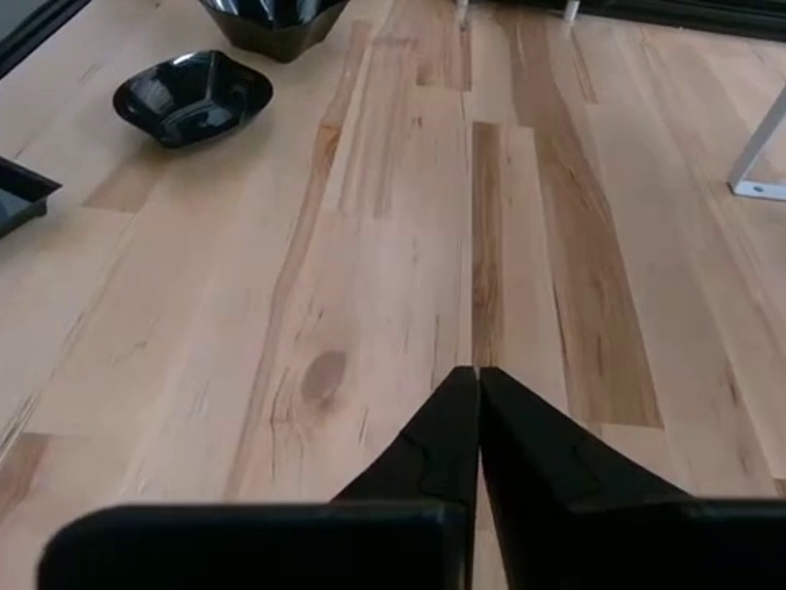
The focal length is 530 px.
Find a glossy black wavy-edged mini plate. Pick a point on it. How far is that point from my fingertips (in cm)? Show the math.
Where the fingertips would meet: pixel (484, 386), depth ≈ 10.9 cm
Glossy black wavy-edged mini plate: pixel (198, 95), depth ≈ 34.6 cm
Forward = object depth - fingertip depth = 34.6 - 10.9 = 23.7 cm
Right of the fingertips ≈ -16.4 cm
Down from the fingertips ≈ -15.0 cm
Straight-line distance = √(forward² + right² + down²) = √(23.7² + (-16.4)² + (-15.0)²) = 32.5 cm
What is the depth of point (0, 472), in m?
0.194
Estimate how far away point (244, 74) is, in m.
0.346
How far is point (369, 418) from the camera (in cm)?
22.6
